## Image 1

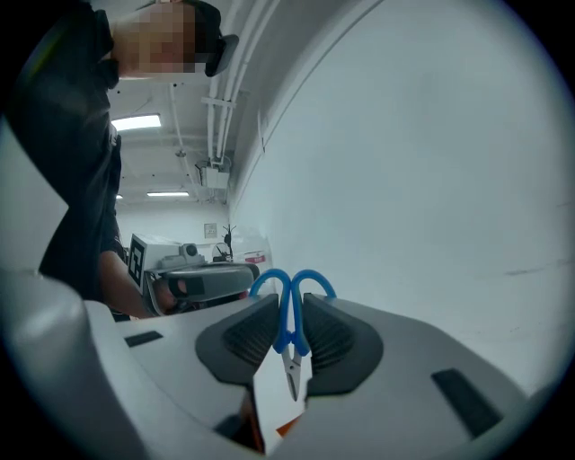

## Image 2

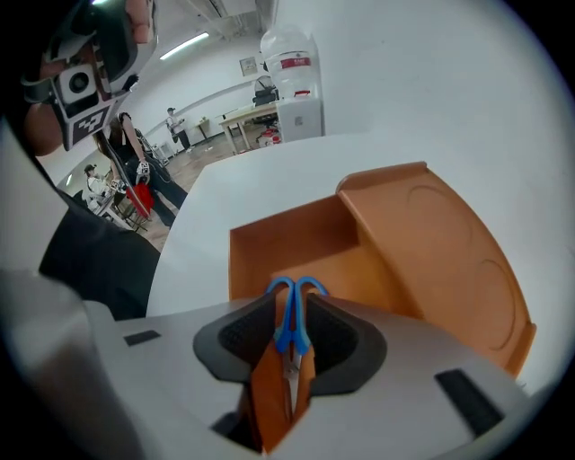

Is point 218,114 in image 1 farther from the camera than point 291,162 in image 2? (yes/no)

Yes.

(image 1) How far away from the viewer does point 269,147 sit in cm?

111 cm.

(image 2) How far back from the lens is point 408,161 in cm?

26 cm.

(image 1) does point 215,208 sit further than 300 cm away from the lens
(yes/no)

Yes.

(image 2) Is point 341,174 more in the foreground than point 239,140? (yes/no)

Yes.

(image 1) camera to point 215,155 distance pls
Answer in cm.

205 cm.

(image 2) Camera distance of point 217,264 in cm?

18 cm.

